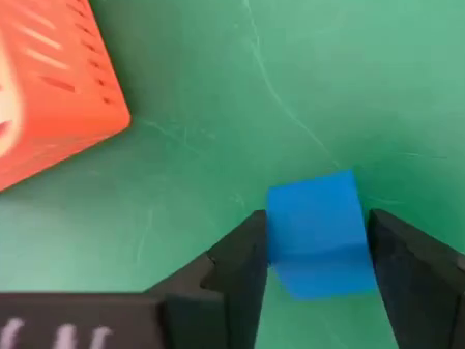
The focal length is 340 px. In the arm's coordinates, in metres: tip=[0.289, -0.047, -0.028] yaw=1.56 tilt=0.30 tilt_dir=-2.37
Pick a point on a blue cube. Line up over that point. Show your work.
Blue cube: at (315, 232)
Spot straight below the gripper: (314, 221)
Gap right in the image ~ 0.002 m
Gap up in the image ~ 0.002 m
Image right, in the arm's axes = (cos(yaw), sin(yaw)) = (cos(1.56), sin(1.56)) = (0.011, 1.000)
Image up, in the arm's axes = (-sin(yaw), cos(yaw)) = (-1.000, 0.011)
Move = gap right * image right + gap up * image up = 0.002 * (0.011, 1.000) + 0.002 * (-1.000, 0.011) = (-0.002, 0.002) m
New position = tip + move = (0.289, -0.047) + (-0.002, 0.002) = (0.287, -0.045) m
Distance to move = sqrt((-0.002)**2 + 0.002**2) = 0.003 m
Lined up before moving (within 0.02 m)? 0.003 < 0.02, so yes
